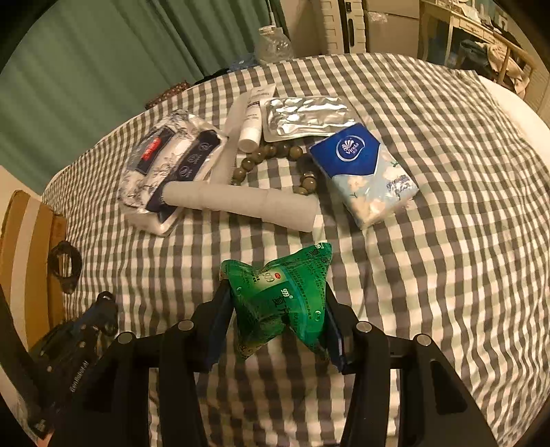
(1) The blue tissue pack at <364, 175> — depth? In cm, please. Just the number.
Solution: 13.1
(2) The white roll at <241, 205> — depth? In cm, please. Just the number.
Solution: 14.8
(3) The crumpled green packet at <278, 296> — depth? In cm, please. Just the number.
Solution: 8.5
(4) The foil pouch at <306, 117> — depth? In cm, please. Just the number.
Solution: 17.1
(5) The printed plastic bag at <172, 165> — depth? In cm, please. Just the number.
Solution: 17.7
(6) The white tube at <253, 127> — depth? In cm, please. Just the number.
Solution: 17.8
